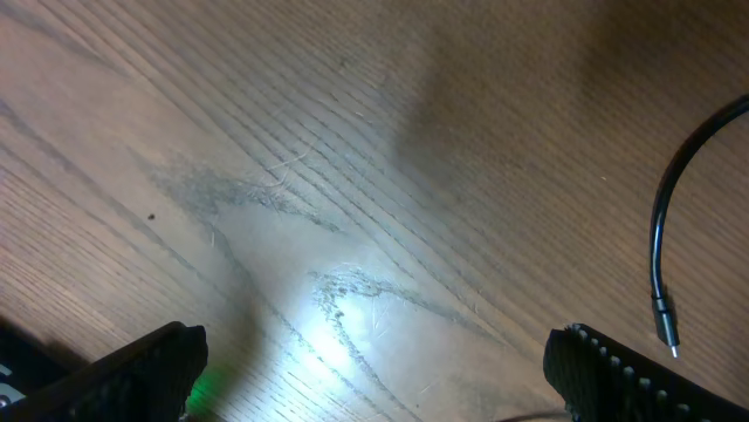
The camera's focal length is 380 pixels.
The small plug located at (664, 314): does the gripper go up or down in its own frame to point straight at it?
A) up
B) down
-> B
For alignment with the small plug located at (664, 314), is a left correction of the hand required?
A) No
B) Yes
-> A
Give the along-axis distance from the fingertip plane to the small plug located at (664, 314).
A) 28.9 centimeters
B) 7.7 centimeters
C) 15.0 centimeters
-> B
